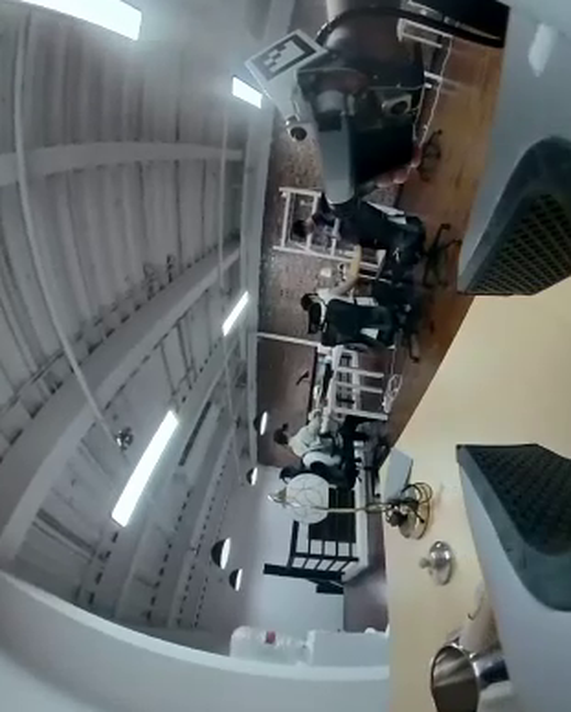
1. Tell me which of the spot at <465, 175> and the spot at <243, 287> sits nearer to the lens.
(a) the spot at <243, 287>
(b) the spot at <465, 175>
(b)
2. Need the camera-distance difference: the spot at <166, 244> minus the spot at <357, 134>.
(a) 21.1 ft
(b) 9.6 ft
(b)
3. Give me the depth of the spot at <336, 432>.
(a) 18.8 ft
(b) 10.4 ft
(b)
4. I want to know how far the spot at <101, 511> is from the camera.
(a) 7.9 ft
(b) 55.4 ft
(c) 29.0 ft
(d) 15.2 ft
(a)
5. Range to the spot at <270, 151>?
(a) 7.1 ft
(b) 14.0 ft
(b)
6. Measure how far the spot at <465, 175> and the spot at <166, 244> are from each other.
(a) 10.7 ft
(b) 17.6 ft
(a)
